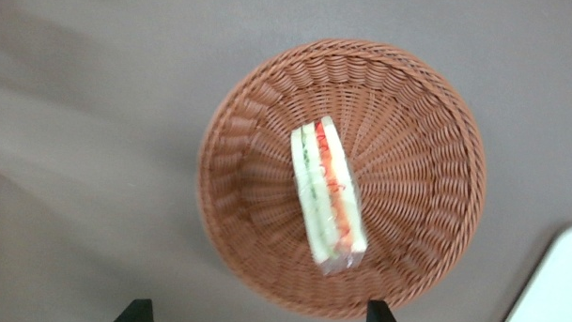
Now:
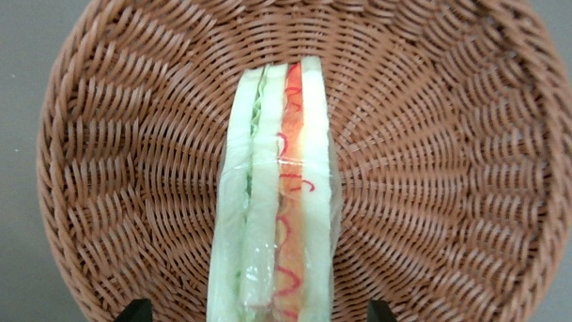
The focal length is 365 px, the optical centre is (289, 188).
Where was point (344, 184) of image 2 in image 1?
[359, 178]
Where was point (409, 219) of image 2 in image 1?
[401, 188]
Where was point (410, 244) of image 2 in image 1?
[407, 202]
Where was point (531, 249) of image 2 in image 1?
[468, 189]
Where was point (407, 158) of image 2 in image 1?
[391, 154]
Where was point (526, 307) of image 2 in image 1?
[473, 220]
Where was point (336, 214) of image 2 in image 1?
[358, 198]
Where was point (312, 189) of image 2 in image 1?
[344, 188]
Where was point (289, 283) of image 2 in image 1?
[344, 232]
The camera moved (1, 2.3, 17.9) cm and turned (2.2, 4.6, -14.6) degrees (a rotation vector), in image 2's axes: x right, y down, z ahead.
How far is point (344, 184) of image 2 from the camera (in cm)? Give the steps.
Same point in image 1: (359, 178)
Lens distortion: small
Without the rotation = (359, 178) rotated by (-2.2, -4.6, 14.6) degrees = (328, 206)
Parallax in y = 206 - 184 = 22 px
Pixels from centre = 206 - 188 = 18 px
Depth = (focal length × move down - pixels from centre × move ahead) / parallax = (365 × 2.3 - 18 × 17.9) / 22 = (839.5 - 322.2) / 22 = 517.3 / 22 = 23.5 cm
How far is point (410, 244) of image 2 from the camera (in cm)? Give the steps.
Same point in image 1: (407, 202)
Lens distortion: small
Without the rotation = (407, 202) rotated by (-2.2, -4.6, 14.6) degrees = (367, 241)
Parallax in x = 367 - 410 = -43 px
Pixels from centre = 367 - 289 = 78 px
Depth = (focal length × move right - pixels from centre × move ahead) / parallax = (365 × 1 - 78 × 17.9) / (-43) = (365 - 1396.2) / (-43) = -1031.2 / (-43) = 24.0 cm
